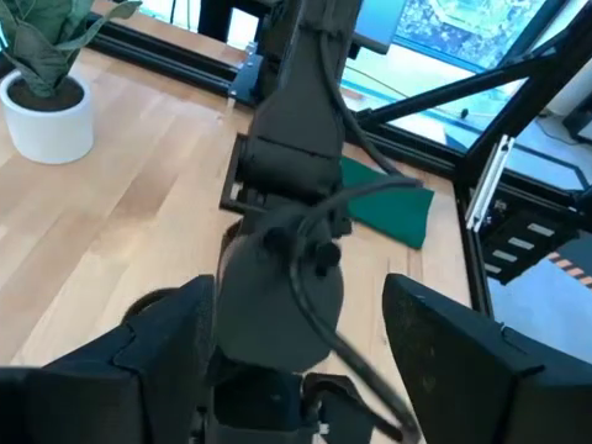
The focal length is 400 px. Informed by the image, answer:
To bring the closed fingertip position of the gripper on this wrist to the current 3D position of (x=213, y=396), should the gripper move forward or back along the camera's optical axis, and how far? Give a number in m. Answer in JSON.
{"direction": "forward", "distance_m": 0.121}

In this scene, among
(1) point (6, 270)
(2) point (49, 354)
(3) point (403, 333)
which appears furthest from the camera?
(1) point (6, 270)

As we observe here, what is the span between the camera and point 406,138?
0.734 m

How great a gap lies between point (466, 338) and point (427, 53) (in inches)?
151.48

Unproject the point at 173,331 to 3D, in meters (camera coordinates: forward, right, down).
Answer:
(0.073, -0.023, 0.020)

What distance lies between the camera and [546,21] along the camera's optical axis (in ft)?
10.599

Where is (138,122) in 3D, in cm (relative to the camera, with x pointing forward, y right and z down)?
(56.4, -23.0, -14.5)

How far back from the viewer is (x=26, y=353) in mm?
328

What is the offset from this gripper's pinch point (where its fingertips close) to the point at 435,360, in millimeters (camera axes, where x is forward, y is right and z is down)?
(-29, 27, 7)

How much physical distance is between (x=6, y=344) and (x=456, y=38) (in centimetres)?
379.4

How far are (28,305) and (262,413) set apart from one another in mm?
272

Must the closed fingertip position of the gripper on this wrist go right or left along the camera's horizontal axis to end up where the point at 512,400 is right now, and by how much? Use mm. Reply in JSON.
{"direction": "right", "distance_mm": 31}

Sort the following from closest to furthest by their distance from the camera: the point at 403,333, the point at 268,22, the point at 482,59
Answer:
the point at 403,333 < the point at 268,22 < the point at 482,59

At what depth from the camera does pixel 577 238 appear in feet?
2.424

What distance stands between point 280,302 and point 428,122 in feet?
2.410

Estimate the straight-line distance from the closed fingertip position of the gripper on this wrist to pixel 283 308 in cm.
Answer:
8.7

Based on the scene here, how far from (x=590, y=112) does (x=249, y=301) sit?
3.676 meters

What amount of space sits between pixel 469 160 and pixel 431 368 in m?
0.674

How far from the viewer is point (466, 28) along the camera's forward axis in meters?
3.327

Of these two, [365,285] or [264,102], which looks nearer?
[264,102]

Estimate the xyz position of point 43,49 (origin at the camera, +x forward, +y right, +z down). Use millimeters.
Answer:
(371, -248, -170)

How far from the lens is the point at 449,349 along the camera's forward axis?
0.076 m

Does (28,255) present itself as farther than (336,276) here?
Yes

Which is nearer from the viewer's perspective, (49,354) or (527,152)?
(49,354)

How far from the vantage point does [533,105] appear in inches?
23.56

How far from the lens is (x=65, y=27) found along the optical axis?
392mm

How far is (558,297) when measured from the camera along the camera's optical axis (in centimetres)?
191.5
